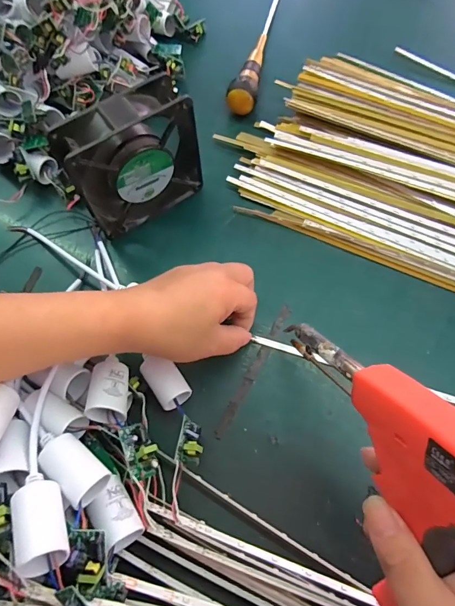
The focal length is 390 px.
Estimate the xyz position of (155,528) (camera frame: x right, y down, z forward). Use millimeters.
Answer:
(-51, 159, 278)

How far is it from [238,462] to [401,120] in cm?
38.2

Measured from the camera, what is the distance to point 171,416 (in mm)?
331

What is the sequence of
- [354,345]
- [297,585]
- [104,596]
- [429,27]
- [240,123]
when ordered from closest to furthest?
[104,596]
[297,585]
[354,345]
[240,123]
[429,27]

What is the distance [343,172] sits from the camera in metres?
0.41

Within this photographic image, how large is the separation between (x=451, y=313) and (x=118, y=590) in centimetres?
34.7

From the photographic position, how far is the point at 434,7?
1.805ft

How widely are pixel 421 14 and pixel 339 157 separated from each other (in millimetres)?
333

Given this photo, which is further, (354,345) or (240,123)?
(240,123)

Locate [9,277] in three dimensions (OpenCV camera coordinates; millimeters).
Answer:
(-223, -26, 403)

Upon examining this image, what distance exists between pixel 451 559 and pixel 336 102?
42.0 cm

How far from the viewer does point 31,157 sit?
421 millimetres

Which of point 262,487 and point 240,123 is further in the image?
point 240,123

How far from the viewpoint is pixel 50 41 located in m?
0.41

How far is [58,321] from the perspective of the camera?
252mm

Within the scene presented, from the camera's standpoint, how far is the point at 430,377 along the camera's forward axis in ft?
1.17

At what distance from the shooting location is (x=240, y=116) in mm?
469

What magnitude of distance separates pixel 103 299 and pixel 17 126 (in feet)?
0.88

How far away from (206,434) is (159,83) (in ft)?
1.00

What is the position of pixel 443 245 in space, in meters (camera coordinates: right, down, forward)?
(0.213, -0.057, 0.384)

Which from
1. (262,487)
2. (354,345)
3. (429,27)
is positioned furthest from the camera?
(429,27)

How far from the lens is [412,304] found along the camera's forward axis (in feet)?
1.22

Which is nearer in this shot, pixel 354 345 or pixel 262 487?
pixel 262 487
